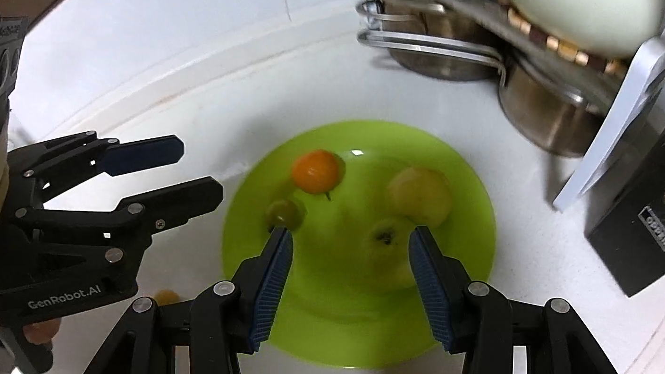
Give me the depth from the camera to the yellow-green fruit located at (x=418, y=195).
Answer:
19.4cm
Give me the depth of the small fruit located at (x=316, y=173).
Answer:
23.1cm
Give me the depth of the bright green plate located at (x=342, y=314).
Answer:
18.2cm
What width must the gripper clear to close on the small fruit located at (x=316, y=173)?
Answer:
4.2cm
